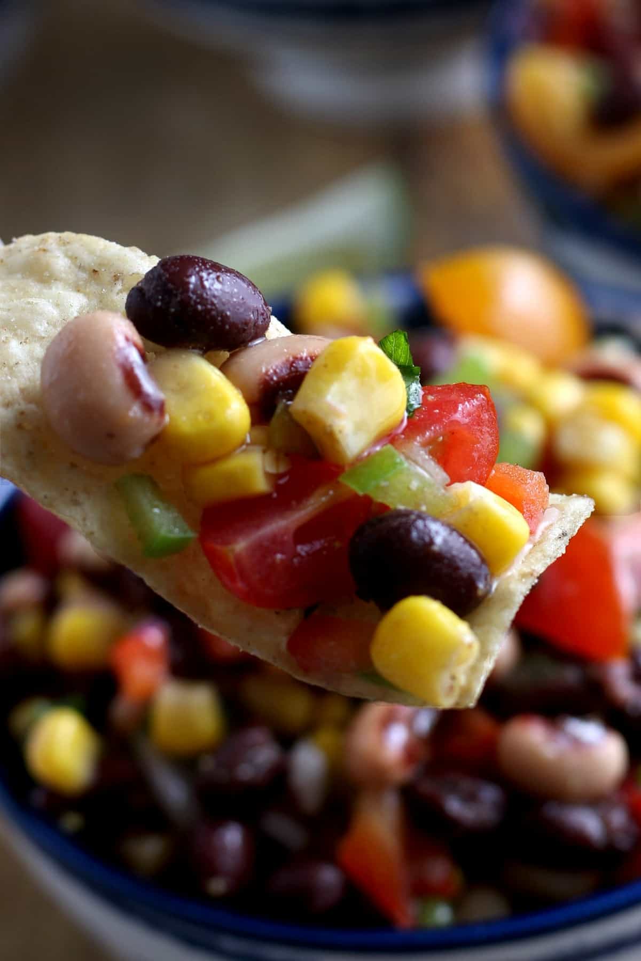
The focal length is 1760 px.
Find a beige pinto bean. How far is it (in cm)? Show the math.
Position in the image: (102, 389)
Edge pixels: (79, 316), (123, 462)
Size in pixels = sqrt((123 - 79)**2 + (462 - 316)**2) = 152 px
Real size ~ 1.2 cm
Depth = focal length * real size / size in pixels = 1760 * 1.2 / 152 = 13.9 cm
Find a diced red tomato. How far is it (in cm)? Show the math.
Position in the image: (287, 538)
Edge pixels: (217, 575), (367, 498)
Size in pixels = sqrt((367 - 217)**2 + (575 - 498)**2) = 169 px
Real size ~ 1.3 cm
Depth = focal length * real size / size in pixels = 1760 * 1.3 / 169 = 13.5 cm
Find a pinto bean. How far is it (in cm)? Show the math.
Position in the image: (562, 757)
Edge pixels: (498, 747), (626, 767)
Size in pixels = sqrt((626 - 498)**2 + (767 - 747)**2) = 130 px
Real size ~ 1.3 cm
Depth = focal length * real size / size in pixels = 1760 * 1.3 / 130 = 17.6 cm
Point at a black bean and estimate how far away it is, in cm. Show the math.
Position in the image: (197, 306)
Edge pixels: (128, 296), (270, 315)
Size in pixels = sqrt((270 - 128)**2 + (315 - 296)**2) = 143 px
Real size ~ 1.1 cm
Depth = focal length * real size / size in pixels = 1760 * 1.1 / 143 = 13.5 cm
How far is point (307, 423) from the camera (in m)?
0.135
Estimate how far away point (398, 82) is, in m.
0.335
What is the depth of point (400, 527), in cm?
13.4
